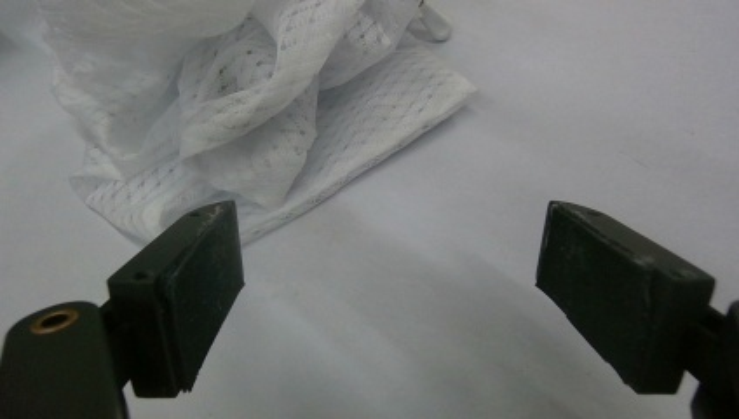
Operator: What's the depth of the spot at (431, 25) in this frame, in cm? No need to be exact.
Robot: 19 cm
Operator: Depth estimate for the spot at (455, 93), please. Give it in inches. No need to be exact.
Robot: 6 in
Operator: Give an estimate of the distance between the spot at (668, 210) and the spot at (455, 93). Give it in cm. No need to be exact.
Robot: 9 cm
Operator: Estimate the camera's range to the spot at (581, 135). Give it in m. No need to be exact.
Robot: 0.15 m
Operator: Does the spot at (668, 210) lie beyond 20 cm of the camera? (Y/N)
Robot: N
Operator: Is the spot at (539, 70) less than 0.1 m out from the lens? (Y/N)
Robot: N
